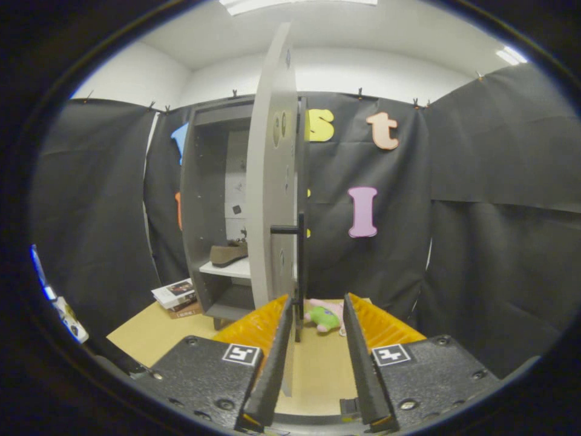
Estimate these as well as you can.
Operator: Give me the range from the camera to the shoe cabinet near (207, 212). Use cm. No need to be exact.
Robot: Roughly 71 centimetres from the viewpoint.
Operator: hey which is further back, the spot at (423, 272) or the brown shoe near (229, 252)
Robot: the spot at (423, 272)
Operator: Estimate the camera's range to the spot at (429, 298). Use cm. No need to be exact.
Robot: I'd say 90 centimetres.
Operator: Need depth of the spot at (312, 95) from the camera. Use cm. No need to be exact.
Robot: Looks like 100 centimetres.
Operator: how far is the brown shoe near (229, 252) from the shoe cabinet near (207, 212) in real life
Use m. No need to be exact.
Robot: About 0.19 metres, straight-line.
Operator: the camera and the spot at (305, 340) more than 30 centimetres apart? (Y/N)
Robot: Y
